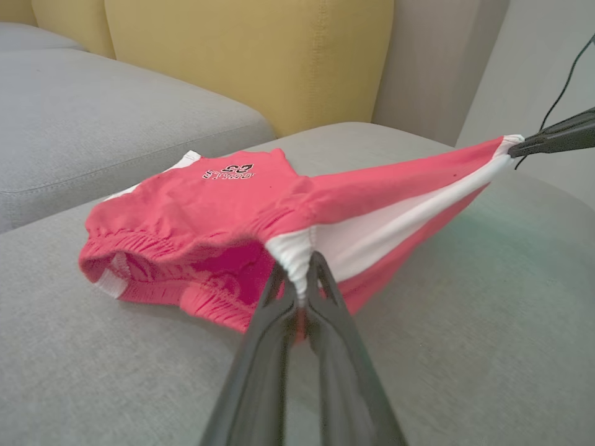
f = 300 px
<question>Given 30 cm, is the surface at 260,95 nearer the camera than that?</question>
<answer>no</answer>
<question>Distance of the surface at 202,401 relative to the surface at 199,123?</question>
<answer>55.4 cm</answer>
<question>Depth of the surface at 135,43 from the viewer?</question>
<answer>113.1 cm</answer>
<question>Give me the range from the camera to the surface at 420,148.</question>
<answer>51.7 cm</answer>
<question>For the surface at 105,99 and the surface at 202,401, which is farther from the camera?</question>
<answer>the surface at 105,99</answer>
